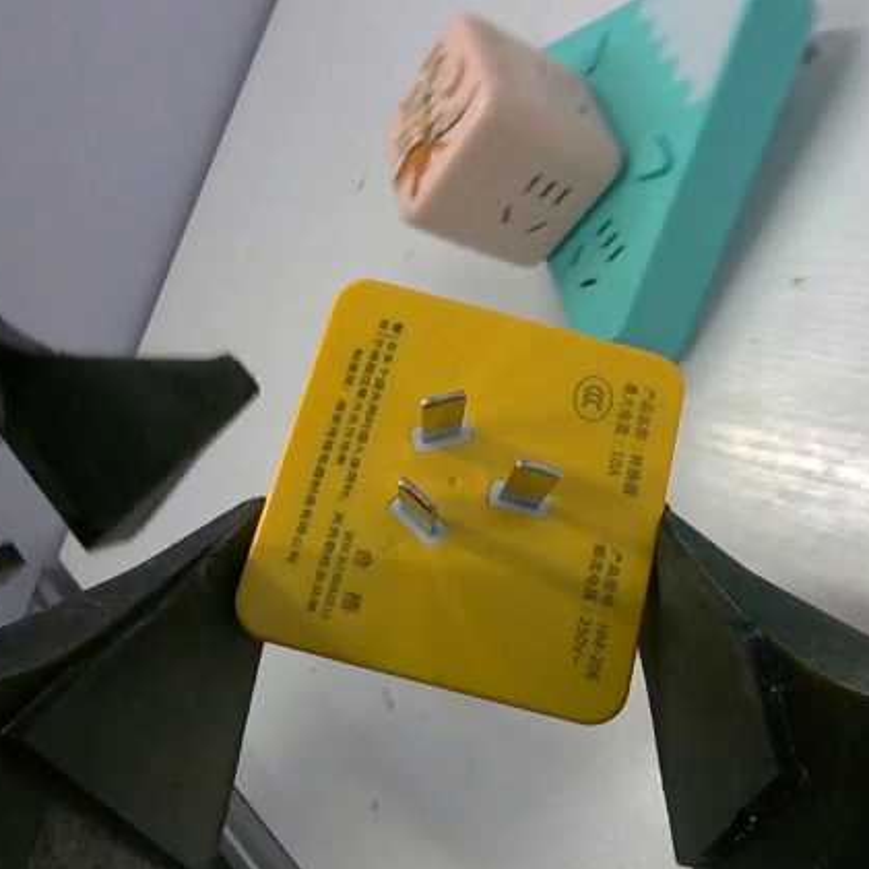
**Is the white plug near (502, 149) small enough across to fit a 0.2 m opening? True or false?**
true

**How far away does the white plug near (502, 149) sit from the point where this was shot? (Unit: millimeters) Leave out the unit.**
251

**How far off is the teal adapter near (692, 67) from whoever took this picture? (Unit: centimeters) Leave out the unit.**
25.5

